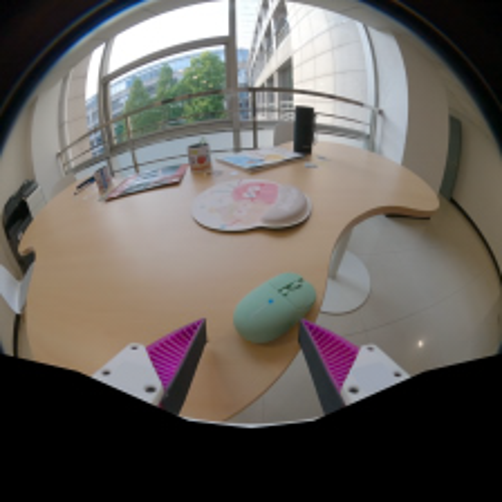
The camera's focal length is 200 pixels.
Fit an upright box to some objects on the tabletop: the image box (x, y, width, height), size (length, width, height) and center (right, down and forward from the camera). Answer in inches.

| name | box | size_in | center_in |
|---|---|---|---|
| green computer mouse | [233, 273, 83, 70] | [3.6, 2.0, 1.4] | [1.1, 2.5, 7.9] |

